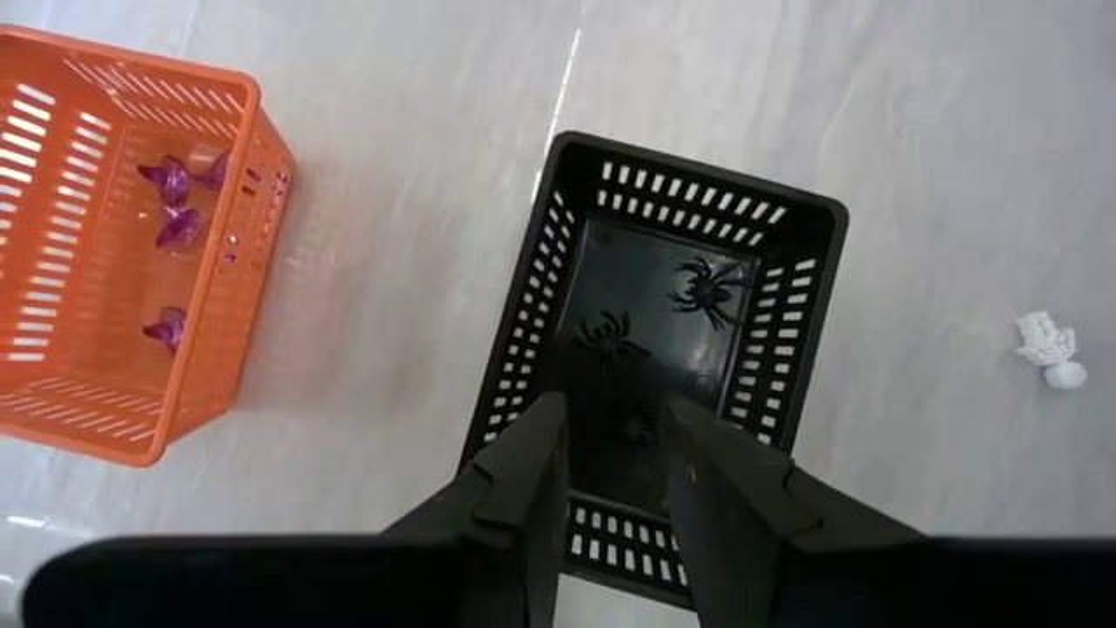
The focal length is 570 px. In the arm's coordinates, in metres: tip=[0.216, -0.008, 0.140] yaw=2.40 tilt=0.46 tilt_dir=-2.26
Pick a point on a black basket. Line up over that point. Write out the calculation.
Black basket: pixel (672, 281)
Spot straight below the gripper: (596, 398)
Error right in the picture ≈ 0.035 m
Error up in the picture ≈ 0.052 m
Picture right, in the arm's axes = (cos(yaw), sin(yaw)) = (cos(2.40), sin(2.40)) = (-0.737, 0.675)
Picture up, in the arm's axes = (-sin(yaw), cos(yaw)) = (-0.675, -0.737)
Move = error right × picture right + error up × picture up = 0.035 × (-0.737, 0.675) + 0.052 × (-0.675, -0.737) = (-0.061, -0.015) m
New position = tip + move = (0.216, -0.008) + (-0.061, -0.015) = (0.155, -0.023) m
Length of the move = √((-0.061)² + (-0.015)²) = 0.063 m
Lined up to begin with (within 0.02 m)? 0.063 ≥ 0.02, so no
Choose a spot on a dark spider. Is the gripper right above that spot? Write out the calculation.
Dark spider: pixel (707, 290)
Spot straight below the gripper: (596, 398)
Error right in the picture ≈ 0.050 m
Error up in the picture ≈ 0.048 m
Picture right, in the arm's axes = (cos(yaw), sin(yaw)) = (cos(2.40), sin(2.40)) = (-0.737, 0.675)
Picture up, in the arm's axes = (-sin(yaw), cos(yaw)) = (-0.675, -0.737)
Move = error right × picture right + error up × picture up = 0.050 × (-0.737, 0.675) + 0.048 × (-0.675, -0.737) = (-0.069, -0.002) m
New position = tip + move = (0.216, -0.008) + (-0.069, -0.002) = (0.147, -0.010) m
Length of the move = √((-0.069)² + (-0.002)²) = 0.069 m
Lined up (within 0.02 m)? 0.069 ≥ 0.02, so no
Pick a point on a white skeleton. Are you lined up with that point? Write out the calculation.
White skeleton: pixel (1048, 349)
Spot straight below the gripper: (596, 398)
Error right in the picture ≈ 0.194 m
Error up in the picture ≈ 0.021 m
Picture right, in the arm's axes = (cos(yaw), sin(yaw)) = (cos(2.40), sin(2.40)) = (-0.737, 0.675)
Picture up, in the arm's axes = (-sin(yaw), cos(yaw)) = (-0.675, -0.737)
Move = error right × picture right + error up × picture up = 0.194 × (-0.737, 0.675) + 0.021 × (-0.675, -0.737) = (-0.157, 0.115) m
New position = tip + move = (0.216, -0.008) + (-0.157, 0.115) = (0.059, 0.107) m
Length of the move = √((-0.157)² + 0.115²) = 0.195 m
Lined up (within 0.02 m)? 0.195 ≥ 0.02, so no
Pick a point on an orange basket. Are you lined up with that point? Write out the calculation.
Orange basket: pixel (107, 107)
Spot straight below the gripper: (596, 398)
Error right in the picture ≈ -0.225 m
Error up in the picture ≈ 0.134 m
Picture right, in the arm's axes = (cos(yaw), sin(yaw)) = (cos(2.40), sin(2.40)) = (-0.737, 0.675)
Picture up, in the arm's axes = (-sin(yaw), cos(yaw)) = (-0.675, -0.737)
Move = error right × picture right + error up × picture up = -0.225 × (-0.737, 0.675) + 0.134 × (-0.675, -0.737) = (0.075, -0.251) m
New position = tip + move = (0.216, -0.008) + (0.075, -0.251) = (0.291, -0.259) m
Length of the move = √(0.075² + (-0.251)²) = 0.262 m
Lined up (within 0.02 m)? 0.262 ≥ 0.02, so no
